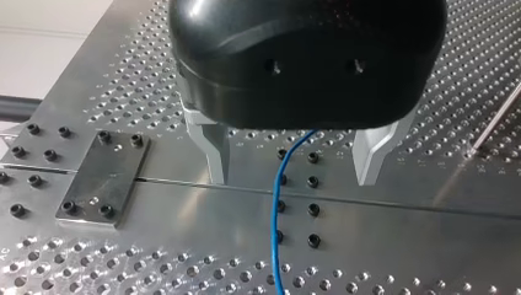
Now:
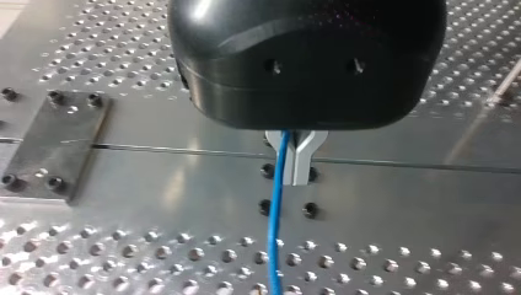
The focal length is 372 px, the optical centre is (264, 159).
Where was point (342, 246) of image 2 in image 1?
[339, 272]
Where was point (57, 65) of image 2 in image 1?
[103, 108]
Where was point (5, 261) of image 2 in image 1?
[66, 272]
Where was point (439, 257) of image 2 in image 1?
[419, 285]
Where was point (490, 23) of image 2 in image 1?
[473, 83]
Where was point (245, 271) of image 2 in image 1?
[259, 289]
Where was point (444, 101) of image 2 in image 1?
[429, 151]
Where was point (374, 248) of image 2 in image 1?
[365, 275]
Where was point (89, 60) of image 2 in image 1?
[129, 105]
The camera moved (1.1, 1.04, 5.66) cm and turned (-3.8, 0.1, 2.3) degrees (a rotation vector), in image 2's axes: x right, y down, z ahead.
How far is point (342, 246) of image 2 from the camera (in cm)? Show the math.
In image 1: (339, 272)
Lens distortion: small
Corrected for the turn = (339, 272) rotated by (3.8, -0.1, -2.3) degrees = (341, 243)
Disparity in y = 243 − 246 = -3 px, too small to triangulate
Depth by eye ≈ 24.0 cm
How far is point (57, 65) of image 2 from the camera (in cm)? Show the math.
In image 1: (103, 108)
Lens distortion: small
Corrected for the turn = (103, 108) rotated by (3.8, -0.1, -2.3) degrees = (98, 89)
Disparity in x = 98 − 57 = 41 px
Pixels from centre = 98 − 264 = -166 px
Depth = (focal length × move right − pixels from centre × move ahead) / disparity = (372 × 1.1 − (-166) × 5.66) / 41 = (409.2 − (-939.56)) / 41 = 1348.76 / 41 = 32.9 cm
